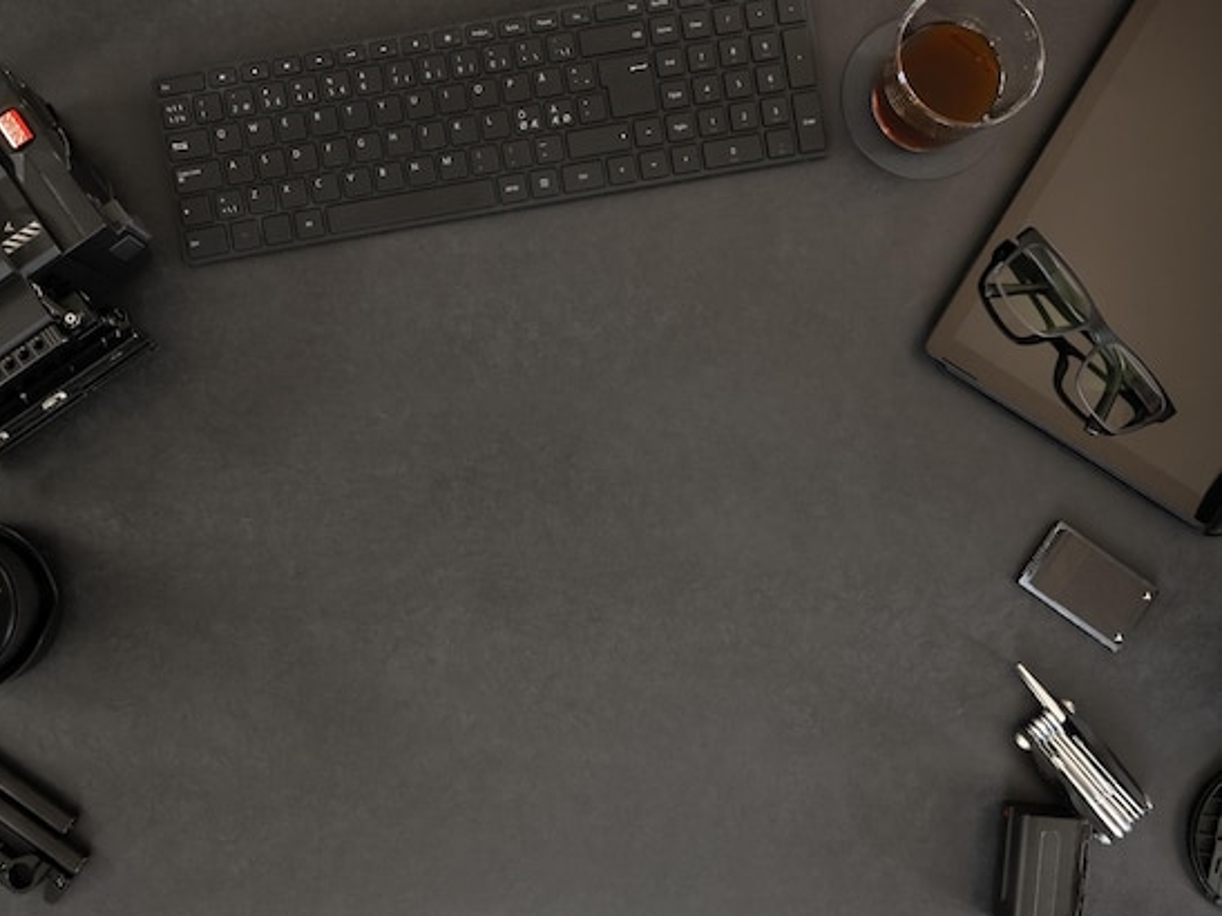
**Question:** The metal multi-tool is how far from the camera?
**Answer:** 1037 mm

**Question:** distance camera the black eyeglasses
**Answer:** 1040 mm

**Question:** How far back from the lens is point (206, 597)?
**Answer:** 1055 mm

**Question:** Camera-to-keyboard key @ (412, 206) range?
**Answer:** 1051 mm

**Question:** Tell me the distance from the camera to point (1035, 92).
**Answer:** 1046 mm

**Question:** need distance the keyboard key @ (412, 206) to the metal multi-tool @ (1082, 765)
**Answer:** 502 mm

